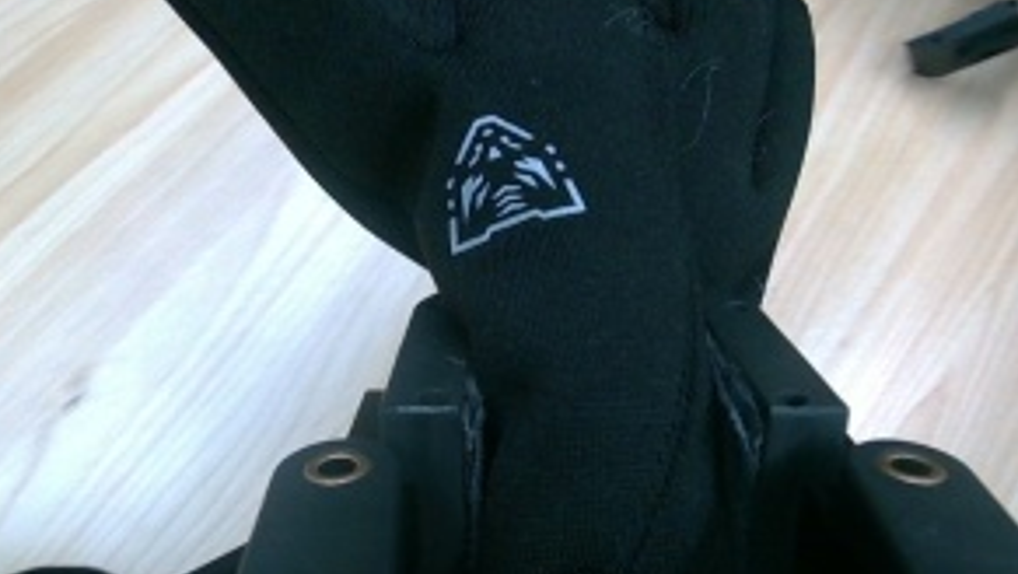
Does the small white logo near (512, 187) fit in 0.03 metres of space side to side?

Yes.

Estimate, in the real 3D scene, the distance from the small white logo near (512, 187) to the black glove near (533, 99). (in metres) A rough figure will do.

About 0.01 metres.

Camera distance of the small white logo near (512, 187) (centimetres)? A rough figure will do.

Approximately 9 centimetres.

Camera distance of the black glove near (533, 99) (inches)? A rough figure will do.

4 inches from the camera.

